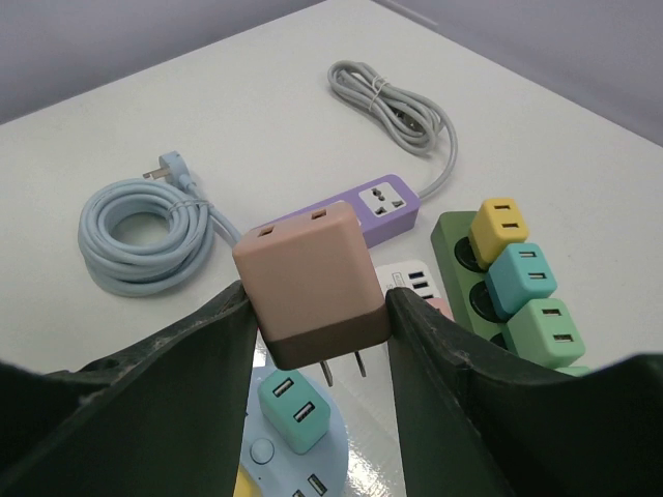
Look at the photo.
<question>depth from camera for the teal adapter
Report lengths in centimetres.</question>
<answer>roughly 22.0cm</answer>
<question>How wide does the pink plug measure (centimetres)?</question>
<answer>roughly 3.9cm</answer>
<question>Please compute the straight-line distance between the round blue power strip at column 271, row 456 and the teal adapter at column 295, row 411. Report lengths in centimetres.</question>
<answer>roughly 5.0cm</answer>
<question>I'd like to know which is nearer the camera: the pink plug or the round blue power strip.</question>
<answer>the pink plug</answer>
